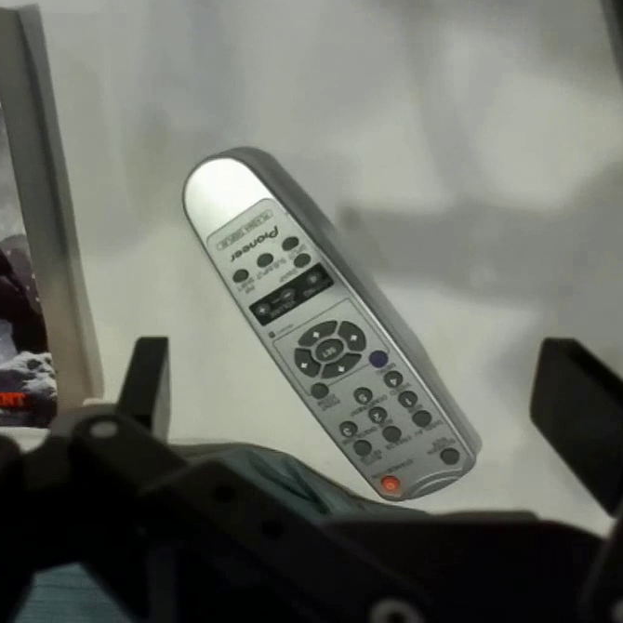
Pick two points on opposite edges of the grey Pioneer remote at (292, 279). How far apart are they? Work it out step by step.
Real span ~ 16.6 cm
Edges: (203, 160), (446, 485)
Apparent span = sqrt((446 - 203)**2 + (485 - 160)**2) = 406 px
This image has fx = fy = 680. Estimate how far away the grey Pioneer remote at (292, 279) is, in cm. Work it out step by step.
Distance from the camera = focal length * real span / apparent span = 680 * 16.6 / 406 = 27.8 cm
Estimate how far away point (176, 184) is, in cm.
28.2
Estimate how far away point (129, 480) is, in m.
0.10
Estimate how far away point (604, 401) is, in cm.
13.0
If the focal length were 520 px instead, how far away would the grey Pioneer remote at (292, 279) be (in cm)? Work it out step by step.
Distance from the camera = focal length * real span / apparent span = 520 * 16.6 / 406 = 21.3 cm
